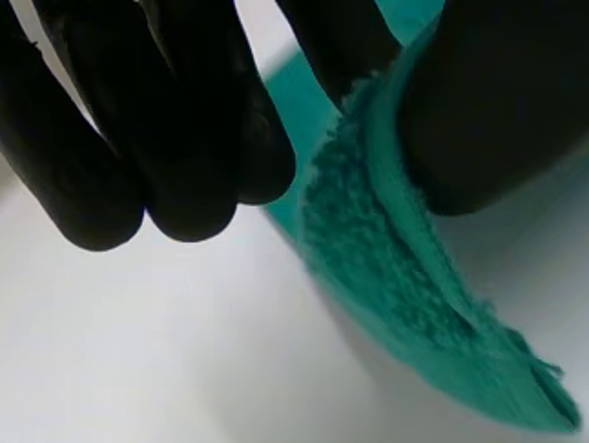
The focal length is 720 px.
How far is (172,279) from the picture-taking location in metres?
0.400

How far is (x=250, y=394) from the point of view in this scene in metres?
0.307

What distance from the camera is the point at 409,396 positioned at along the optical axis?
0.856 feet

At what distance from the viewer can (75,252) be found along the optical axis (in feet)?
1.631

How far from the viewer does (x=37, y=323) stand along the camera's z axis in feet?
1.527

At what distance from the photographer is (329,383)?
0.286m

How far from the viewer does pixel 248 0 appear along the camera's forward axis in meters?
0.582

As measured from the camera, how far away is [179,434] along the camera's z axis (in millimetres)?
316
